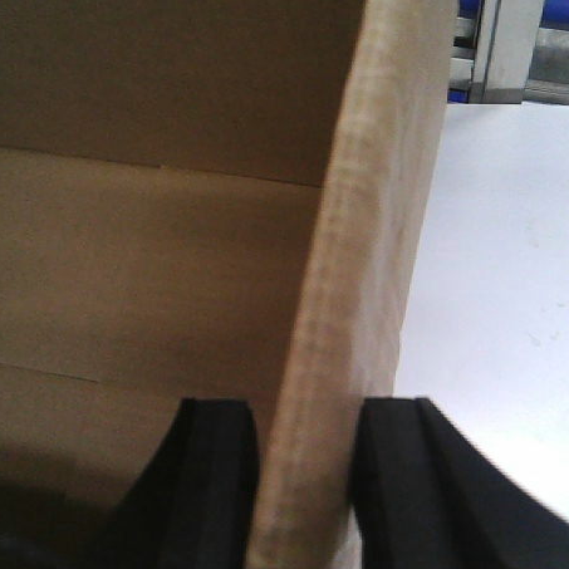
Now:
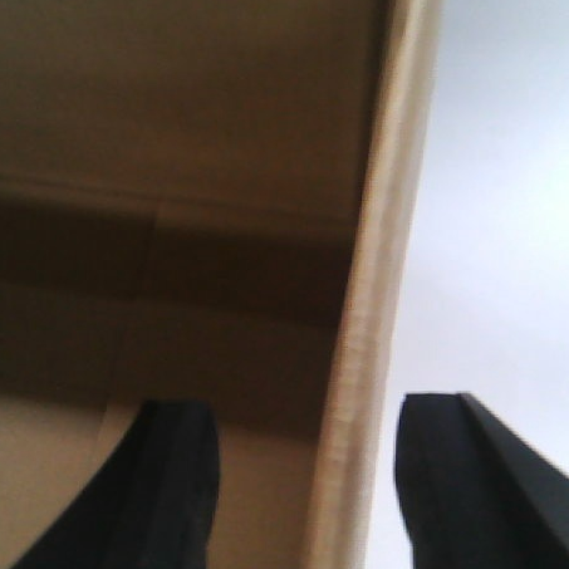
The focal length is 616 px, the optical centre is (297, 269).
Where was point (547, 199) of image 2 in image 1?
[495, 291]
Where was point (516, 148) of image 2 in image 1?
[470, 260]
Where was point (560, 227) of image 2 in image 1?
[508, 309]
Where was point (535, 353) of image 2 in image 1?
[497, 393]
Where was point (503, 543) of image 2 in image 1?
on the gripper
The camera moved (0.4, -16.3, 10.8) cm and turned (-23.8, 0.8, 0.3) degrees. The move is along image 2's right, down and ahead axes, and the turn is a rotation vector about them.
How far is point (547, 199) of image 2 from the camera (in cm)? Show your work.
Match in image 1: (495, 291)
Lens distortion: small
Corrected for the turn = (495, 291) rotated by (23.8, -0.8, -0.3) degrees = (500, 23)
Parallax in y = 23 − 199 = -176 px
Pixels from centre = 23 − 269 = -246 px
Depth = (focal length × move down − pixels from centre × move ahead) / parallax = (616 × (-16.3) − (-246) × 10.8) / (-176) = (-10040.8 − (-2656.8)) / (-176) = -7384 / (-176) = 42.0 cm
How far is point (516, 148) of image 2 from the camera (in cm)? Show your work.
Match in image 1: (470, 260)
Lens distortion: small
Corrected for the turn = (470, 260) rotated by (23.8, -0.8, -0.3) degrees = (477, -14)
Parallax in y = -14 − 148 = -162 px
Pixels from centre = -14 − 269 = -283 px
Depth = (focal length × move down − pixels from centre × move ahead) / parallax = (616 × (-16.3) − (-283) × 10.8) / (-162) = (-10040.8 − (-3056.4)) / (-162) = -6984.4 / (-162) = 43.1 cm
